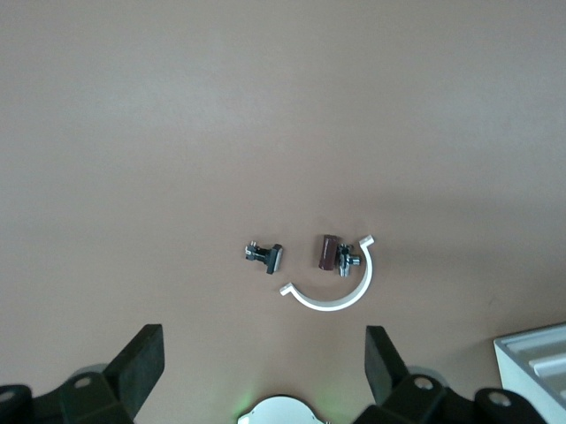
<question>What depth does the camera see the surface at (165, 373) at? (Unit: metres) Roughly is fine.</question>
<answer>roughly 0.71 meters</answer>
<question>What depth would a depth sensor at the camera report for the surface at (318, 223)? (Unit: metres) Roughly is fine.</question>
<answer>roughly 0.63 meters</answer>
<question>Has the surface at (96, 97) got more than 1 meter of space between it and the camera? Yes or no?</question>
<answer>no</answer>
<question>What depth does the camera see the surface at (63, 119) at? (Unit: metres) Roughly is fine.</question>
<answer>roughly 0.61 meters</answer>
